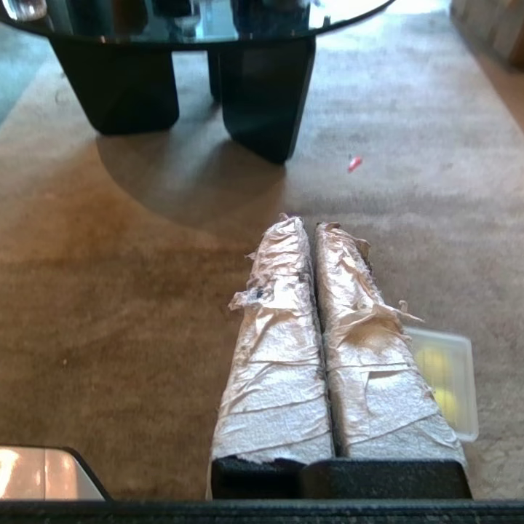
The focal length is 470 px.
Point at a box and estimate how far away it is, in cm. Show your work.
Position in the image: (459, 378)
Edge pixels: (436, 331), (473, 441)
Span in pixels = √((473 - 436)² + (441 - 331)²) = 116 px
Actual span ≈ 18.7 cm
Distance from the camera = focal length · actual span / span in pixels = 470 · 18.7 / 116 = 75.8 cm
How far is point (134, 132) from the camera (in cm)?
133.1
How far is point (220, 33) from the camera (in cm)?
76.7
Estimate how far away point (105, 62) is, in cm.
114.9
